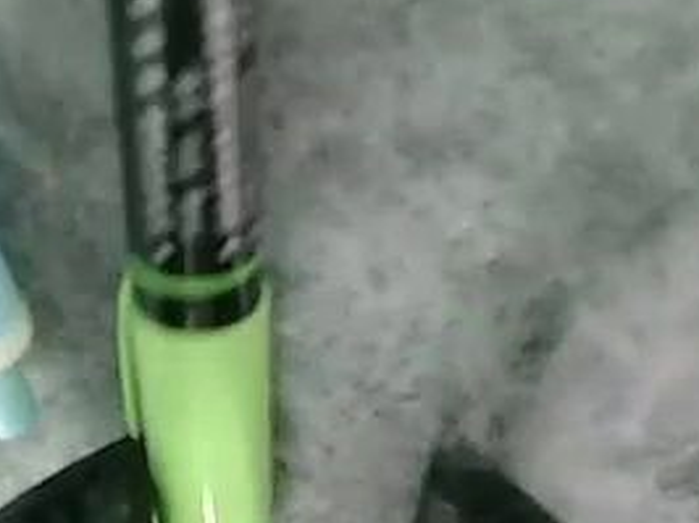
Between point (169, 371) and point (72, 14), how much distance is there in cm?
3.5

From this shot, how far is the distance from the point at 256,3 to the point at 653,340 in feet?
0.178

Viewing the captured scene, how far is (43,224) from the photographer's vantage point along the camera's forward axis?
0.110 metres

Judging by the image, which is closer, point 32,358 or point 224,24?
point 224,24

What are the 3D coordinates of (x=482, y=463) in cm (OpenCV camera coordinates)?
(1.5, 2.2, 13.2)

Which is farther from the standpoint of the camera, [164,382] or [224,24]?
[164,382]

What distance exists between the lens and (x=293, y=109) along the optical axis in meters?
0.104

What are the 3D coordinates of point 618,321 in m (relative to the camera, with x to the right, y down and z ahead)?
(0.027, 0.006, 0.121)

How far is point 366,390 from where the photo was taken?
124 mm

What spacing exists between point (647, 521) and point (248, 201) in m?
0.065

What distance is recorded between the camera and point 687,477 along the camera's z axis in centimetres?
13.4

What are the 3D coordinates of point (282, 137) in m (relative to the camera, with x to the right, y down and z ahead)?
(-0.006, -0.011, 0.106)

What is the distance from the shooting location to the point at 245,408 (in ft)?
0.381

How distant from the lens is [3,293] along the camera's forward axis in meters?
0.110

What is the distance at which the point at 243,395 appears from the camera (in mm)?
115

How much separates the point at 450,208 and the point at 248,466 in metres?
0.034

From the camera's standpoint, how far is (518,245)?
11.5 centimetres

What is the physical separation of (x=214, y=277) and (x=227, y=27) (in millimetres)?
24

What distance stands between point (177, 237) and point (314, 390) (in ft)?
0.092

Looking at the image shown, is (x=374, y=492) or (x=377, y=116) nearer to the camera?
(x=377, y=116)

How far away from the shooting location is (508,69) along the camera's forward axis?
10.4cm
